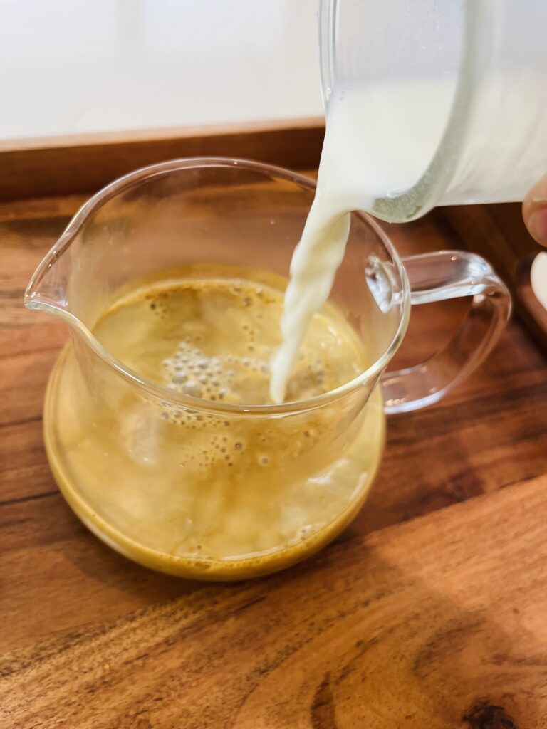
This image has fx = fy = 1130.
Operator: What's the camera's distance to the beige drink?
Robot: 313mm
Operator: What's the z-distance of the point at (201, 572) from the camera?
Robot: 309mm
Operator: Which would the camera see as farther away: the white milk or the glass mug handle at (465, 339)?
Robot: the glass mug handle
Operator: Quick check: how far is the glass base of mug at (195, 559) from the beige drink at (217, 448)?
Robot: 31mm
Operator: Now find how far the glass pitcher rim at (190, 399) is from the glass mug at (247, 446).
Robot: 35mm
